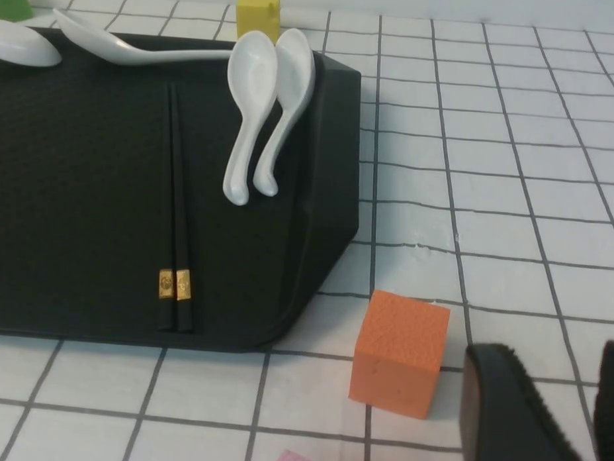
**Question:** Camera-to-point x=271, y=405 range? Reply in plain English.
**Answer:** The depth of point x=271, y=405 is 25 centimetres.

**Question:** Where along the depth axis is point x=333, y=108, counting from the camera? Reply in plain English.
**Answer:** In this image, the depth of point x=333, y=108 is roughly 37 centimetres.

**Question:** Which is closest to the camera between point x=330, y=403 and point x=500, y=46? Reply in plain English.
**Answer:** Looking at point x=330, y=403 and point x=500, y=46, the camera sits closer to point x=330, y=403.

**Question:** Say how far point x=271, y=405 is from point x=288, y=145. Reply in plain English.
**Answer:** Going straight from point x=271, y=405 to point x=288, y=145 covers 18 centimetres.

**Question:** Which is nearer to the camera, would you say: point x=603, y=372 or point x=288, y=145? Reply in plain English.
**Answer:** Depth-wise, of point x=603, y=372 and point x=288, y=145, the nearer is point x=603, y=372.

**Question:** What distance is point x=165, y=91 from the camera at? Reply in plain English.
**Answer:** The z-distance from the camera to point x=165, y=91 is 42 centimetres.

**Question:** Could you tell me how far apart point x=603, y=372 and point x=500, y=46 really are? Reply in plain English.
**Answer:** The straight-line distance between point x=603, y=372 and point x=500, y=46 is 43 centimetres.

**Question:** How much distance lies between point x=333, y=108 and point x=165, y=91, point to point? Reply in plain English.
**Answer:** Point x=333, y=108 and point x=165, y=91 sit about 13 centimetres from each other.

